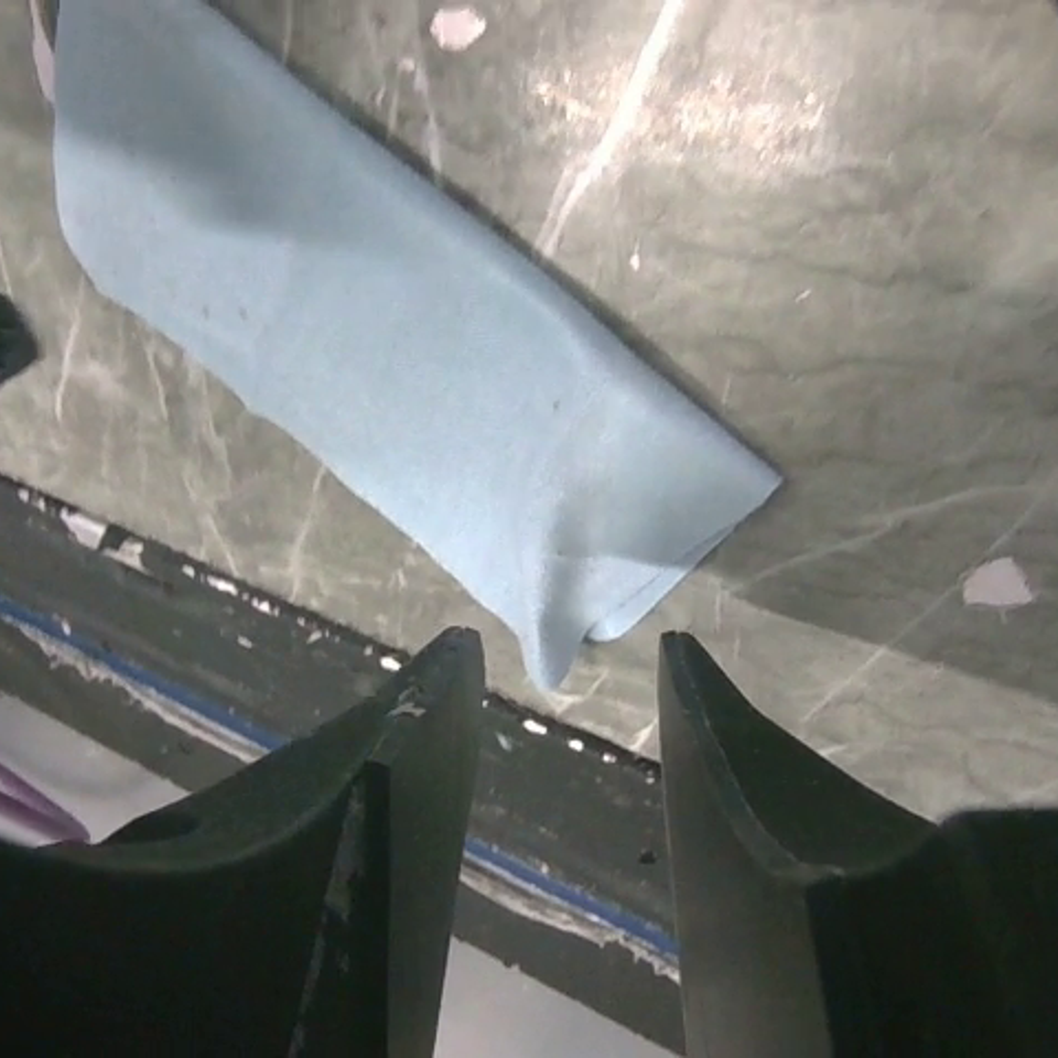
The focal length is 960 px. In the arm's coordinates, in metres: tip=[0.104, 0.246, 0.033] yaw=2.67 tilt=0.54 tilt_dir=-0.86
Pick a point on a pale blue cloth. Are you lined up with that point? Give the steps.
Pale blue cloth: at (380, 325)
Where the gripper would land: (631, 563)
Error right in the image ≈ -0.049 m
Error up in the image ≈ 0.034 m
Image right, in the arm's axes = (cos(yaw), sin(yaw)) = (cos(2.67), sin(2.67)) = (-0.891, 0.454)
Image up, in the arm's axes = (-sin(yaw), cos(yaw)) = (-0.454, -0.891)
Move = error right × image right + error up × image up = -0.049 × (-0.891, 0.454) + 0.034 × (-0.454, -0.891) = (0.028, -0.053) m
New position = tip + move = (0.104, 0.246) + (0.028, -0.053) = (0.132, 0.193) m
Distance to move = √(0.028² + (-0.053)²) = 0.060 m
Lined up (within 0.02 m)? 0.060 ≥ 0.02, so no
